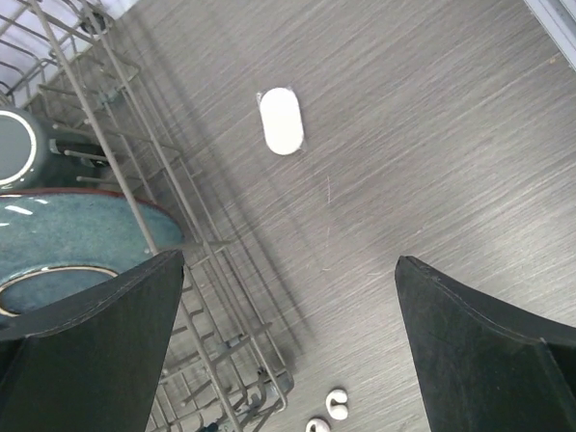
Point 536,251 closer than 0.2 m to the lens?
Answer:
No
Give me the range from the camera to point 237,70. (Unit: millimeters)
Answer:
~410 mm
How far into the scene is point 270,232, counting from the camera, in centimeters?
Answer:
~40.1 cm
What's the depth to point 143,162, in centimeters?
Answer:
~44.4 cm
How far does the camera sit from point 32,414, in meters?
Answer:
~0.067 m
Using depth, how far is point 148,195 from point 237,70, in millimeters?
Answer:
~175 mm
